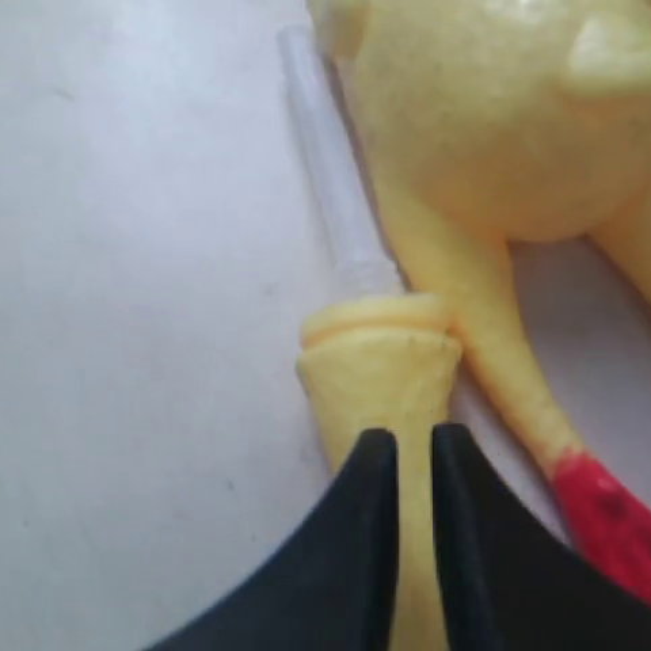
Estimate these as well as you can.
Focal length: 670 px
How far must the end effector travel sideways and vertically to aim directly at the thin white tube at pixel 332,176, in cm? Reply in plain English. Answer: Translate 2.3 centimeters to the left and 3.7 centimeters up.
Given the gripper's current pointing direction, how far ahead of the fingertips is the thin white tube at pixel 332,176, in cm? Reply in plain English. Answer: Estimated 10.1 centimeters.
